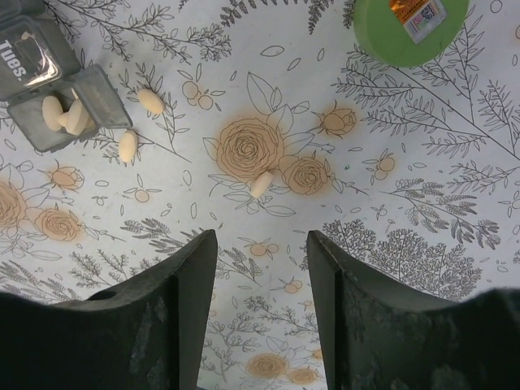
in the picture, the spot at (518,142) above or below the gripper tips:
above
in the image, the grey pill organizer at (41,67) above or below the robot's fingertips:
above
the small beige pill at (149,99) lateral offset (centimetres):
left: 6.1
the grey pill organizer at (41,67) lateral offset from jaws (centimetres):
left: 10.2
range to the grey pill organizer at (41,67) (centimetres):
14.8
